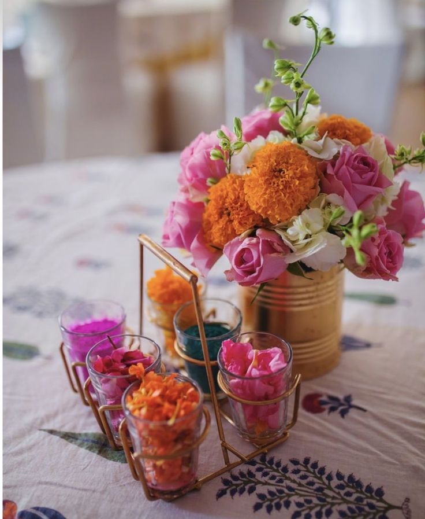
Find the depth of pixel x=312, y=438.
A: 326 millimetres B: 711 millimetres
Answer: B
Find the depth of the clear drinking glass at x=166, y=445.
A: 927 millimetres B: 2078 millimetres C: 619 millimetres D: 1388 millimetres
Answer: C
Find the depth of the glass filled with teal powder at x=214, y=333.
A: 1850 millimetres B: 1176 millimetres C: 748 millimetres
Answer: C
Find the depth of the gold tin can vase at x=301, y=317.
A: 1254 millimetres B: 753 millimetres C: 452 millimetres
Answer: B
Find the depth of the gold wire caddy at x=212, y=396.
A: 1176 millimetres B: 668 millimetres C: 2068 millimetres
Answer: B
Find the depth of the glass filled with pink powder at x=89, y=328.
A: 759 millimetres B: 1160 millimetres
Answer: A
How far are the gold wire caddy at x=212, y=396 and the clear drinking glass at x=166, y=445 from each other?
A: 67 millimetres B: 30 millimetres C: 100 millimetres D: 45 millimetres
Answer: A
